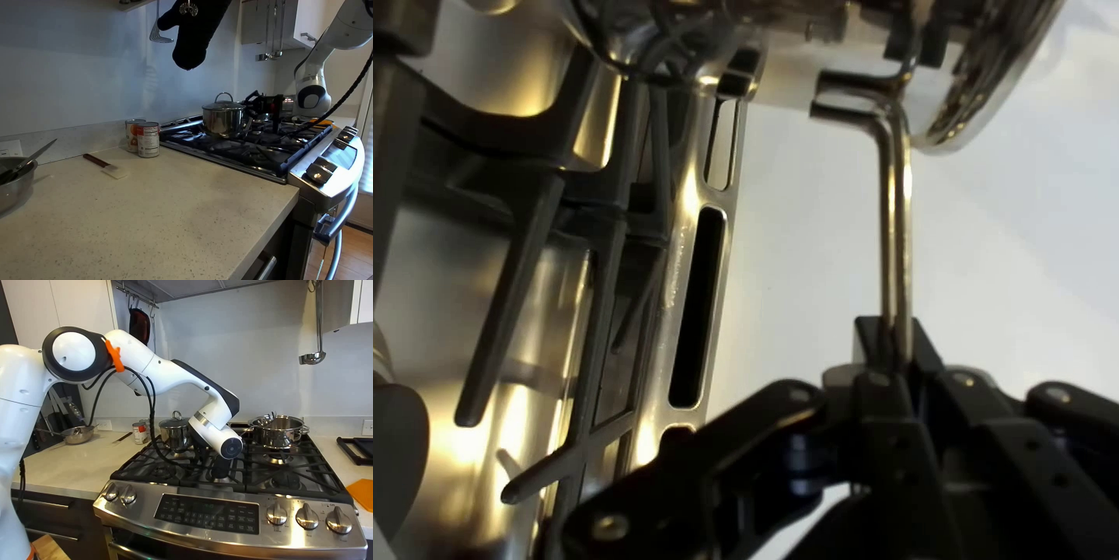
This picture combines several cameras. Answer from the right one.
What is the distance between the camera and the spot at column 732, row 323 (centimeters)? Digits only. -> 42.5
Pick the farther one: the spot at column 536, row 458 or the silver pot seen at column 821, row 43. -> spot at column 536, row 458
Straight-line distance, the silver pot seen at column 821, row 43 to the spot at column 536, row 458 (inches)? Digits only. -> 11.9
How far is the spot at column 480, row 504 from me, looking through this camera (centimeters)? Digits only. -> 32.4
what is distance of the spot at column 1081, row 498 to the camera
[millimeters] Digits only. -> 79
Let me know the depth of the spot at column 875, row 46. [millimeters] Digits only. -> 117
